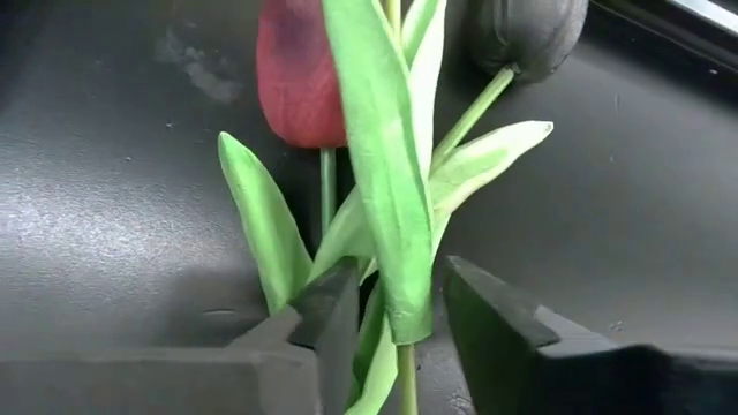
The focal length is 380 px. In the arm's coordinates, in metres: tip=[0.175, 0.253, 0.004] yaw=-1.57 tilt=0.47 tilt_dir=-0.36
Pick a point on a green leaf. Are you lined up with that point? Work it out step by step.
Green leaf: pixel (386, 186)
Where the gripper would land: (405, 275)
Offset right in the image ≈ -0.010 m
Offset up in the image ≈ 0.023 m
Image right, in the arm's axes = (cos(yaw), sin(yaw)) = (cos(-1.57), sin(-1.57)) = (0.001, -1.000)
Image up, in the arm's axes = (-sin(yaw), cos(yaw)) = (1.000, 0.001)
Move = offset right × image right + offset up × image up = -0.010 × (0.001, -1.000) + 0.023 × (1.000, 0.001) = (0.023, 0.010) m
Goal = tip + move = (0.175, 0.253) + (0.023, 0.010) = (0.198, 0.263) m
Length of the move = √(0.023² + 0.010²) = 0.025 m
Lined up (within 0.02 m)? 0.025 ≥ 0.02, so no
